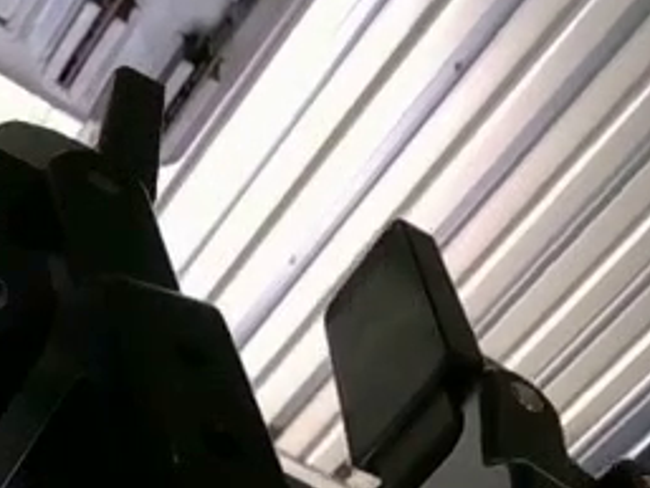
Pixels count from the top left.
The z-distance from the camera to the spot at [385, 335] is 14.4 cm.
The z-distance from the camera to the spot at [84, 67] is 32.4 cm.
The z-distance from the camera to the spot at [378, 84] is 36.4 cm.
